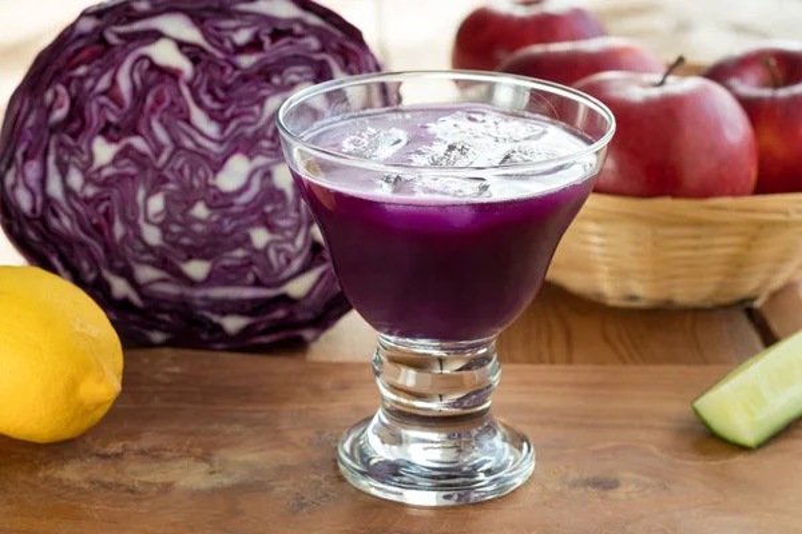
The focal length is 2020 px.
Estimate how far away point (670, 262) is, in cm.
72.8
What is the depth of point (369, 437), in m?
0.633
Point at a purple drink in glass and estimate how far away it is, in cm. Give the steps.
Position in the image: (443, 252)
Edge pixels: (435, 505), (447, 72)
Size in pixels = sqrt((447 - 435)**2 + (505 - 72)**2) = 433 px
Actual size ~ 12.9 cm
Depth = focal length * actual size / size in pixels = 2020 * 12.9 / 433 = 60.2 cm
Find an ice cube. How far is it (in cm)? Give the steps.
Position in the image: (485, 128)
Edge pixels: (427, 126), (546, 131)
Size in pixels = sqrt((546 - 427)**2 + (131 - 126)**2) = 119 px
Actual size ~ 3.6 cm
Depth = focal length * actual size / size in pixels = 2020 * 3.6 / 119 = 61.1 cm
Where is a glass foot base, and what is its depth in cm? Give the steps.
Position in the image: (435, 459)
Edge pixels: (338, 458), (533, 462)
Size in pixels = sqrt((533 - 338)**2 + (462 - 458)**2) = 195 px
Actual size ~ 6.0 cm
Depth = focal length * actual size / size in pixels = 2020 * 6.0 / 195 = 62.2 cm
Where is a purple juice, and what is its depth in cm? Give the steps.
Position in the image: (445, 216)
Edge pixels: (322, 230), (587, 195)
Size in pixels = sqrt((587 - 322)**2 + (230 - 195)**2) = 267 px
Actual size ~ 7.8 cm
Depth = focal length * actual size / size in pixels = 2020 * 7.8 / 267 = 59.0 cm
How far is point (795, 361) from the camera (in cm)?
65.2
